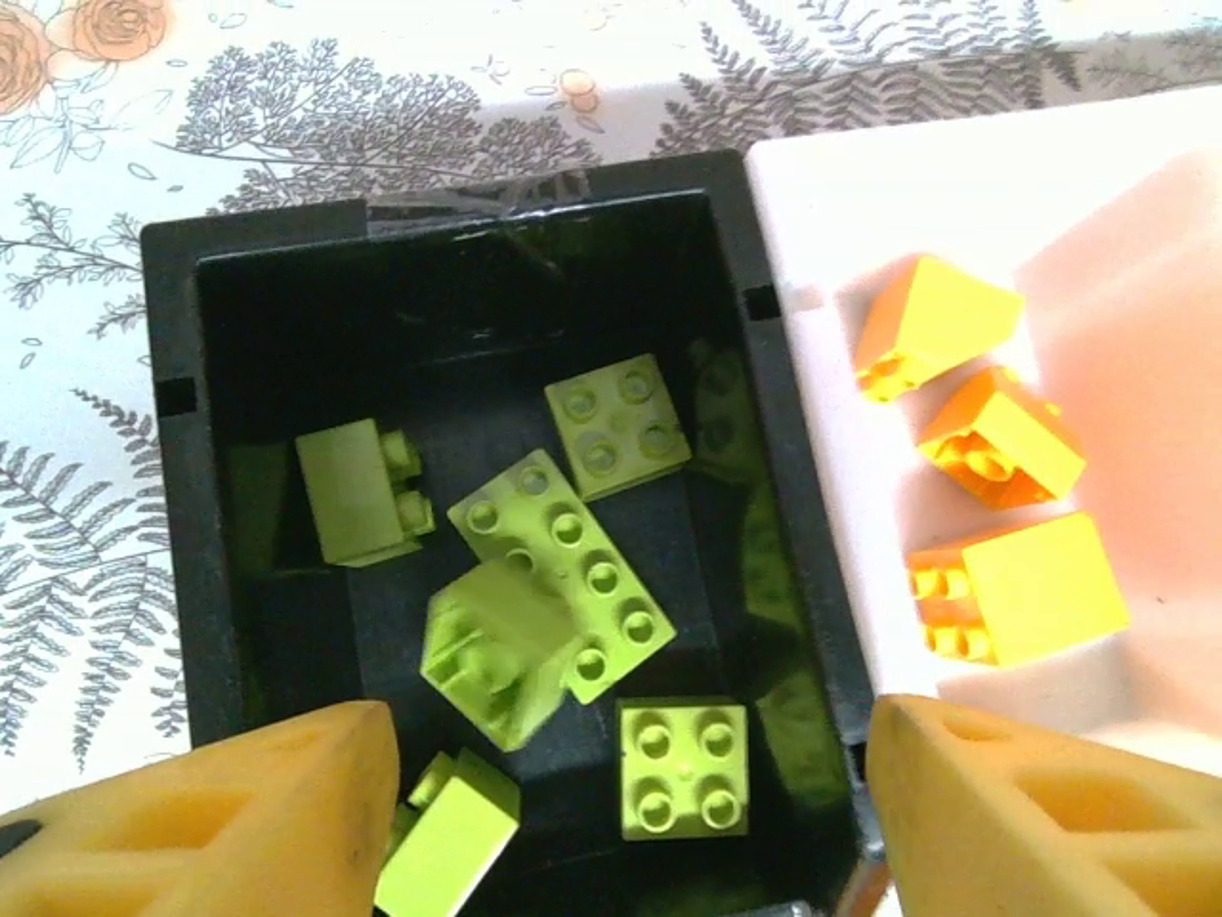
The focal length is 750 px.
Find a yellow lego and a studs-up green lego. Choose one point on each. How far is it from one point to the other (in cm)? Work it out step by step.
Yellow lego: pixel (1007, 597), depth ≈ 19.0 cm
Studs-up green lego: pixel (527, 520), depth ≈ 19.7 cm
Difference in the image plane ≈ 12.5 cm
Depth difference = 19.7 - 19.0 = 0.7 cm
Total distance = sqrt(difference in the image plane^2 + depth difference^2) = sqrt(12.5^2 + 0.7^2) = 12.5 cm
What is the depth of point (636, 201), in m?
0.150
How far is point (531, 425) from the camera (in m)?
0.216
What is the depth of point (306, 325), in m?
0.168
